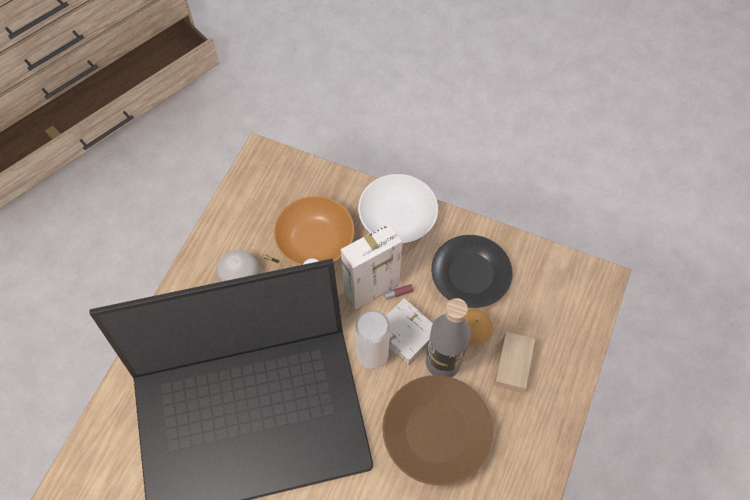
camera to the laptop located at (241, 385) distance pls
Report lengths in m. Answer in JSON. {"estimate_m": 1.25}
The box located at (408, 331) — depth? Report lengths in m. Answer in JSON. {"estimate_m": 1.27}
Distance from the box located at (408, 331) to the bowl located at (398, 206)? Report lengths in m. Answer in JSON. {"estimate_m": 0.26}
